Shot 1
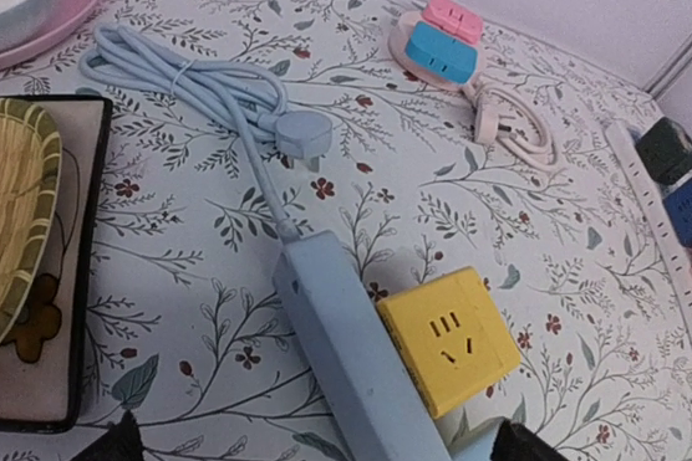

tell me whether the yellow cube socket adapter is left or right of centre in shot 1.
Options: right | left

right

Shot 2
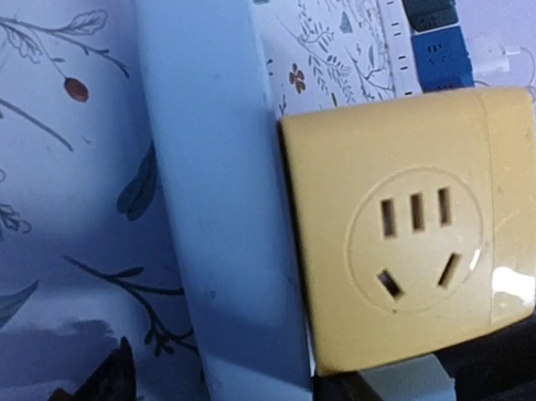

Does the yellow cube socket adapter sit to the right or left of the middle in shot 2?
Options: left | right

right

